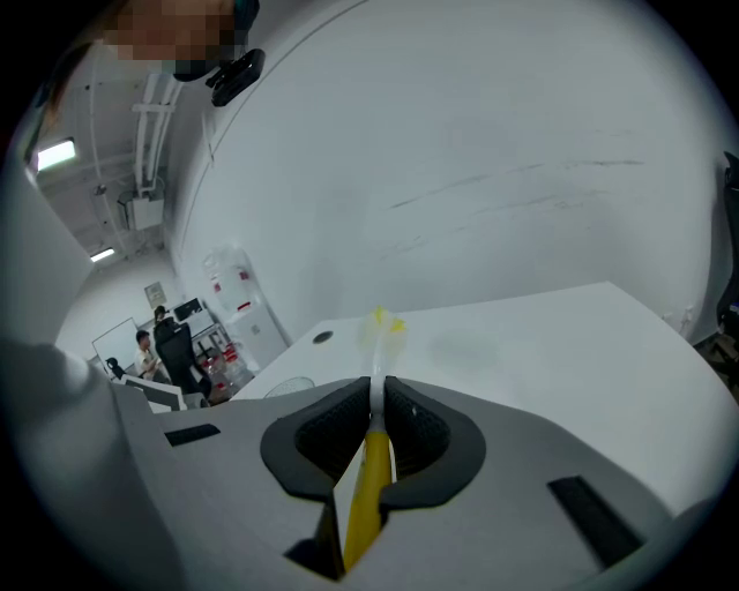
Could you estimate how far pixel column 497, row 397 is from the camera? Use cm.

about 17.4 cm

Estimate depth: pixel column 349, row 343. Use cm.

about 42.9 cm

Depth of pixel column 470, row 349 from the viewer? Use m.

about 0.272 m

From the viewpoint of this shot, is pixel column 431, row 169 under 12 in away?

no

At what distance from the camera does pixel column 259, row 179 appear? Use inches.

about 30.1 in

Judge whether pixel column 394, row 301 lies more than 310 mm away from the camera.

yes

